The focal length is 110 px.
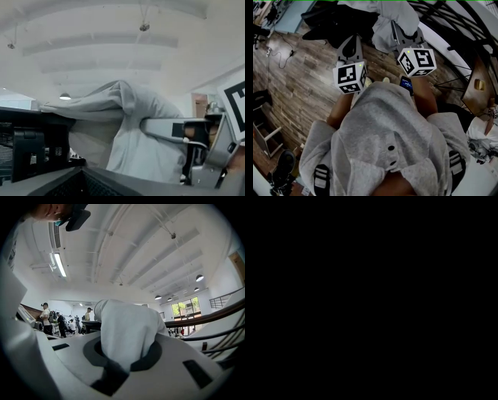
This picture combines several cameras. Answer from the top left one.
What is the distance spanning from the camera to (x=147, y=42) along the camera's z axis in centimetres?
345.0

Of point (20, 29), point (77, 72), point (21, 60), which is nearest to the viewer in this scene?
point (20, 29)

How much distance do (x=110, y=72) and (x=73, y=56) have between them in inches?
72.78

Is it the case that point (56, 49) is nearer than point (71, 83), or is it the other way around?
point (56, 49)

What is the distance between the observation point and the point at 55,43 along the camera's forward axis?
117.72 inches

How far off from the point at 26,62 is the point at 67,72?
1.910 meters

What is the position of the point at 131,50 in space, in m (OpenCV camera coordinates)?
(0.365, -1.626, 3.828)

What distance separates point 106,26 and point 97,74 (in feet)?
8.379

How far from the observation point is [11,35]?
6.070ft

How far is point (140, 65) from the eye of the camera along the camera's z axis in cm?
468.4

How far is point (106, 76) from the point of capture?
531.2 cm

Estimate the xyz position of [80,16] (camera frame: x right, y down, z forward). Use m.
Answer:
(-0.884, -2.104, 2.308)

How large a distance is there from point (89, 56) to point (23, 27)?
8.057 feet

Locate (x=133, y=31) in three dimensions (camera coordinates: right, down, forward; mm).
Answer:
(413, -1910, 3049)

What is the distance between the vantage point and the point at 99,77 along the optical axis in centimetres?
528.8

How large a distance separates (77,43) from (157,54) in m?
2.815

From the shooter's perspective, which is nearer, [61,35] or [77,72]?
[61,35]

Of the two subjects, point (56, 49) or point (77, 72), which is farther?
point (77, 72)

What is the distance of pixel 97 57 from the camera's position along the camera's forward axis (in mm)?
4059

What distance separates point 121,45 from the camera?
3.542 meters

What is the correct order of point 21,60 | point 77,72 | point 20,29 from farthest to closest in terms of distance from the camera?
1. point 77,72
2. point 21,60
3. point 20,29

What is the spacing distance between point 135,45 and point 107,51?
3.132ft

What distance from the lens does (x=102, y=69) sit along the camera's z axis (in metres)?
4.805
